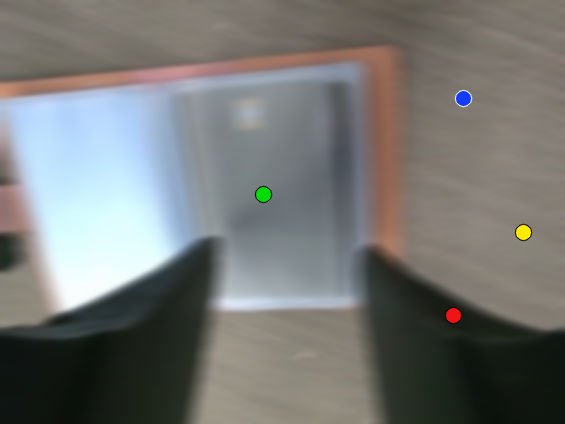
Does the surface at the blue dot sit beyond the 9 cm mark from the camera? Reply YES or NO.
YES
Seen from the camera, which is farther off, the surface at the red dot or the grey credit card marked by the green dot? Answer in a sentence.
That's the grey credit card marked by the green dot.
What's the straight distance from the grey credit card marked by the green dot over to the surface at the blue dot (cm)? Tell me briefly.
About 8.2 cm.
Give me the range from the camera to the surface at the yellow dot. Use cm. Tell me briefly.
Somewhere near 15.5 cm.
